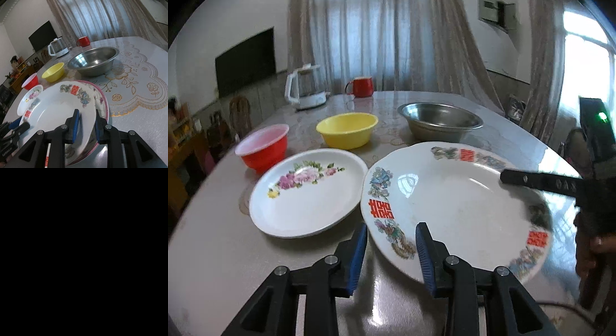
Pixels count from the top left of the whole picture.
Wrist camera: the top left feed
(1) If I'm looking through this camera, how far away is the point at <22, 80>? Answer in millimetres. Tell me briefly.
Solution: I'd say 2199 millimetres.
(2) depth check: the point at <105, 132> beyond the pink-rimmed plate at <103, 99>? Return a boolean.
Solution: False
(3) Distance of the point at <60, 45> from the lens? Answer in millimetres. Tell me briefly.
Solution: I'd say 628 millimetres.
